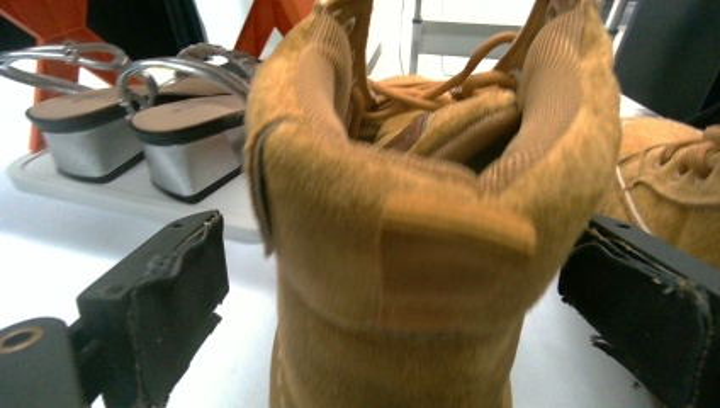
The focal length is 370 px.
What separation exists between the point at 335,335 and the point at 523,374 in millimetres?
141

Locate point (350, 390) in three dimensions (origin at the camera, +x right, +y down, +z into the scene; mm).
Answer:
(-2, 37, 73)

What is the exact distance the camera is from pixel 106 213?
25.9 cm

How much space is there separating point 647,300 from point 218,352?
0.175 metres

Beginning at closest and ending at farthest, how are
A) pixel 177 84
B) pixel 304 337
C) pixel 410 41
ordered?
pixel 304 337, pixel 177 84, pixel 410 41

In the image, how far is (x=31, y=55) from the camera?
23.0 cm

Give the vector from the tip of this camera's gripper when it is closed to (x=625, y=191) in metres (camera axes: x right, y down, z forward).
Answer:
(0.114, -0.012, 0.056)

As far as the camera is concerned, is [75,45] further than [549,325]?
Yes

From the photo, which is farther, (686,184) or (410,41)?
(410,41)

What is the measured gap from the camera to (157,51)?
4.606 feet

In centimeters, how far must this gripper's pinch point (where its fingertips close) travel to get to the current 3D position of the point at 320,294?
5.3

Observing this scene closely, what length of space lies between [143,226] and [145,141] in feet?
0.194

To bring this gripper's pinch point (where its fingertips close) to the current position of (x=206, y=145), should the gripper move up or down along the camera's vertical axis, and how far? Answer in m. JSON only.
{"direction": "up", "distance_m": 0.045}

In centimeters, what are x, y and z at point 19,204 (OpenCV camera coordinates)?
(-24.8, 0.1, 26.8)

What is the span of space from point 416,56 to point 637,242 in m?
1.686

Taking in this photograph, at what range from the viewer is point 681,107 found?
1.271 m

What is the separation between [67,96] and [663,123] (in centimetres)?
40.1

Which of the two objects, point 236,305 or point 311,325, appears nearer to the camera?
point 311,325

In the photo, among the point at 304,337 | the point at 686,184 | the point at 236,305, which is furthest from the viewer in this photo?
the point at 236,305

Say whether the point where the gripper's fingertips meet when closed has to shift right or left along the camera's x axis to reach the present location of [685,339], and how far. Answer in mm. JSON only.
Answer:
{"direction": "right", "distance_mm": 46}

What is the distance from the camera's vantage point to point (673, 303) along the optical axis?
0.063m

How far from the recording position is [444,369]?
0.218ft

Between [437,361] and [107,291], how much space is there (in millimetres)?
57

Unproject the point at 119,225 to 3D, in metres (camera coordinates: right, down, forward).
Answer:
(-0.163, 0.015, 0.249)

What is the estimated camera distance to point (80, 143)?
0.256 m

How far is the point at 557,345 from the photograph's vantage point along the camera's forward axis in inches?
7.07

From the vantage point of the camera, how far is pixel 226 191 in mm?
260
